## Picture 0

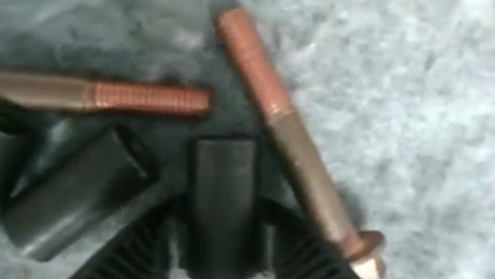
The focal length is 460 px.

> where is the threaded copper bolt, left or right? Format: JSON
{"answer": "right"}
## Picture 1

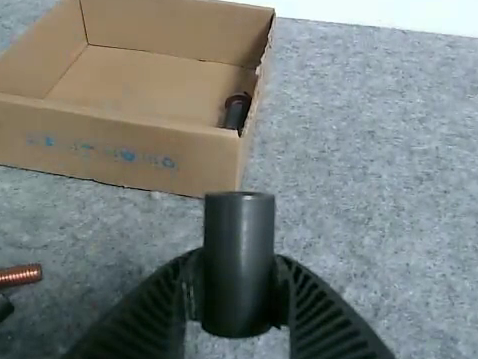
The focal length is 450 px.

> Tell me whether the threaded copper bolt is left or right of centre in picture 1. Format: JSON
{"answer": "left"}
